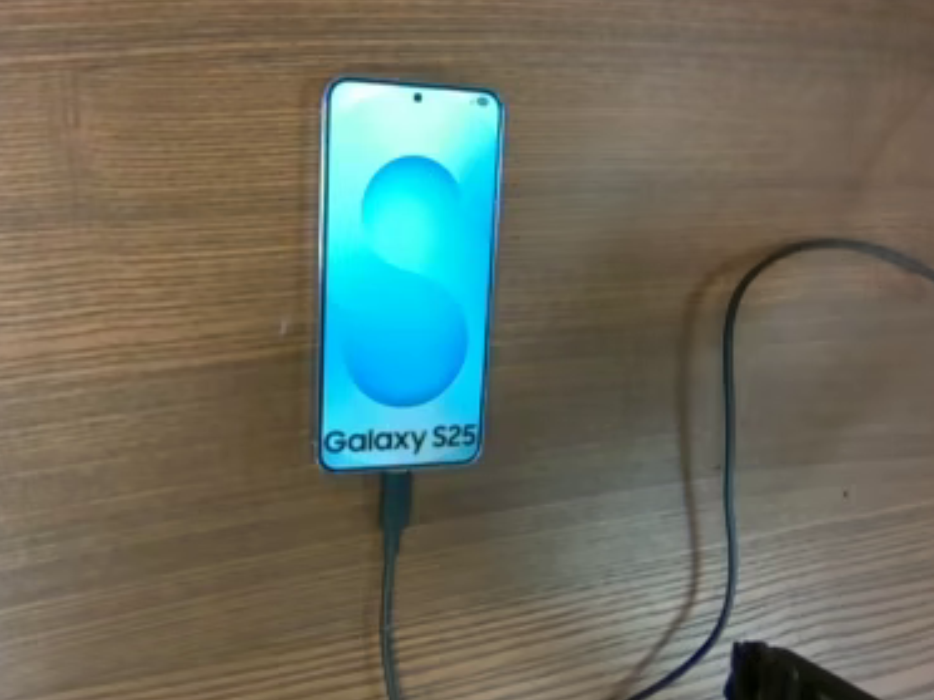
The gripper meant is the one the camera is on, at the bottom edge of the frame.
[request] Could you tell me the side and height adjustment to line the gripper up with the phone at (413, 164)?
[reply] Right: 0.8 inches / up: 0.7 inches.
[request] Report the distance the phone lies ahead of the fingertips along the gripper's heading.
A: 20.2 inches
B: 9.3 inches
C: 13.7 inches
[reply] B
